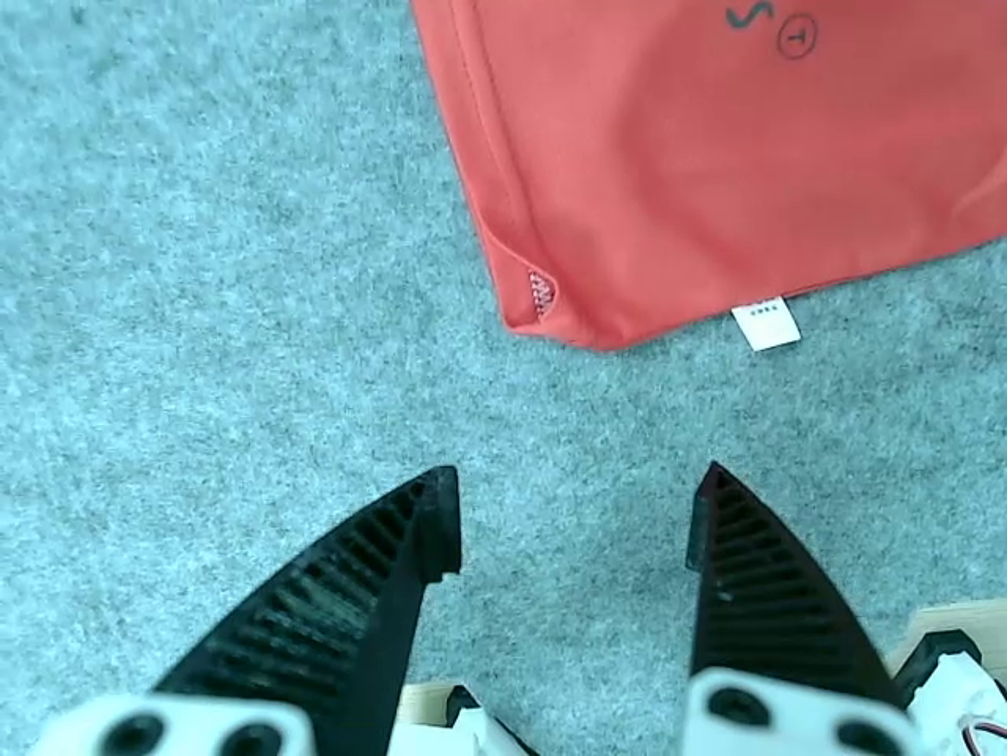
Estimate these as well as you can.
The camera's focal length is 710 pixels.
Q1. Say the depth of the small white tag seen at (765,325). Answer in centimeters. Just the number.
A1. 22

